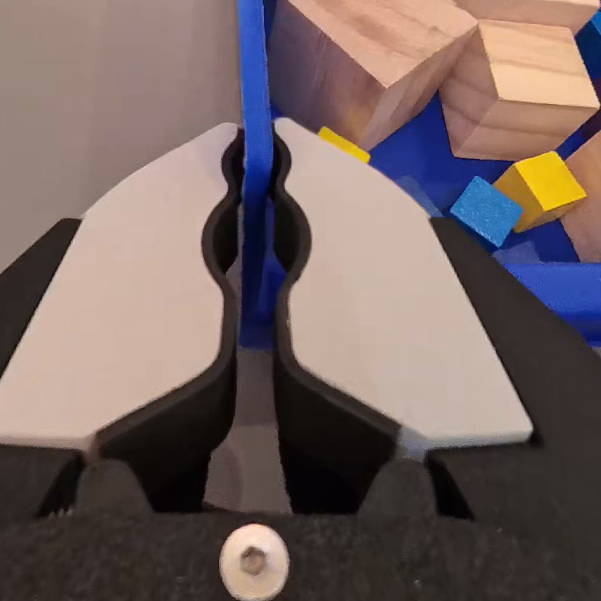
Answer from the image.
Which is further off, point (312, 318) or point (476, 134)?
point (476, 134)
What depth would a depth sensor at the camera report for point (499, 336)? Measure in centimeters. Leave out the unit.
7.9
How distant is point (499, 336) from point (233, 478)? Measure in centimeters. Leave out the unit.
11.6
